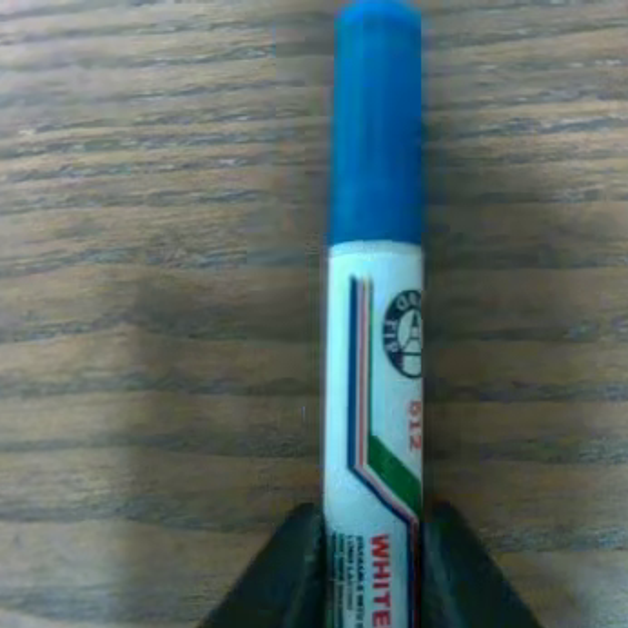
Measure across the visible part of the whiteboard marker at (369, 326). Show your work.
True span ≈ 1.4 cm
Endpoints: (325, 326), (421, 326)
Apparent span = 421 - 325 = 96 px
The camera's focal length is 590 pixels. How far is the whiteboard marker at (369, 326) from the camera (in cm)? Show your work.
Depth = focal length * true span / apparent span = 590 * 1.4 / 96 = 8.6 cm
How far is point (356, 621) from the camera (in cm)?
8.2
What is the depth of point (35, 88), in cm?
10.8
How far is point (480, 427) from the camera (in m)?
0.099
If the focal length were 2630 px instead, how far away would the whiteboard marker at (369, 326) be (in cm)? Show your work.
Depth = focal length * true span / apparent span = 2630 * 1.4 / 96 = 38.4 cm
